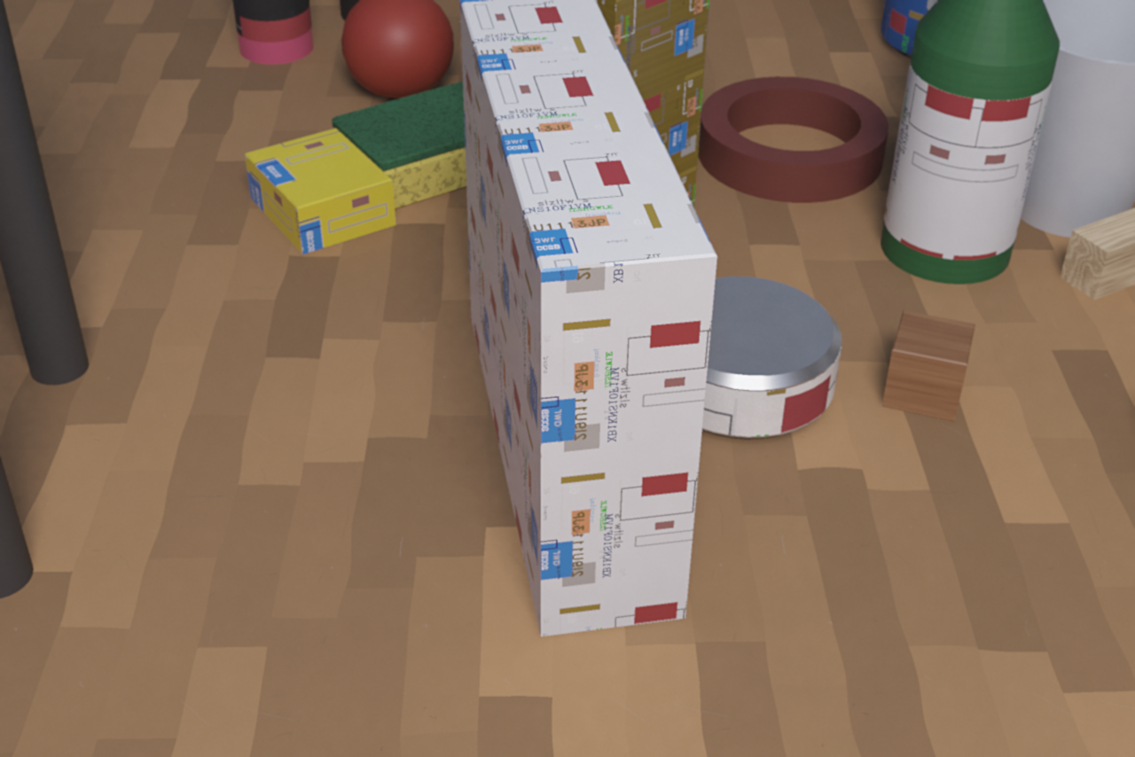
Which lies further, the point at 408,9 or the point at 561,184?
the point at 408,9

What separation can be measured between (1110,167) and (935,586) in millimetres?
289

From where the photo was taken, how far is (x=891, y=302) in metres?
0.735

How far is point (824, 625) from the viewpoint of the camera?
0.562 m

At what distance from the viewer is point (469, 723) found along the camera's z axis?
0.523 meters

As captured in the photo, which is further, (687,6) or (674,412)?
(687,6)

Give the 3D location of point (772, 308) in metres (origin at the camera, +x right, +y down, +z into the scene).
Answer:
(0.093, -0.032, 0.669)

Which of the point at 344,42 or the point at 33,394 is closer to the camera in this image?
the point at 33,394

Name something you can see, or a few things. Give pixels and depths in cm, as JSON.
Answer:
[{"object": "box", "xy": [320, 191], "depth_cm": 75.8}]

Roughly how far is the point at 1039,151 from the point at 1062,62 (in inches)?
2.16

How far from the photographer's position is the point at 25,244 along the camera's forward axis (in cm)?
62.8

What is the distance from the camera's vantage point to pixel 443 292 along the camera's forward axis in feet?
2.419

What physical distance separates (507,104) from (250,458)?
0.202m

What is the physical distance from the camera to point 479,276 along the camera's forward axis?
655 millimetres

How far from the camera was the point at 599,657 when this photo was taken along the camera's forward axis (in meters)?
0.548

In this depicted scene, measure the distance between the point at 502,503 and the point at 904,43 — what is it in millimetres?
492

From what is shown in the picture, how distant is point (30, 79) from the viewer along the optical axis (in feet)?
3.013

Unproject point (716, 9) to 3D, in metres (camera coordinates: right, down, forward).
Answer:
(0.103, -0.255, 1.014)
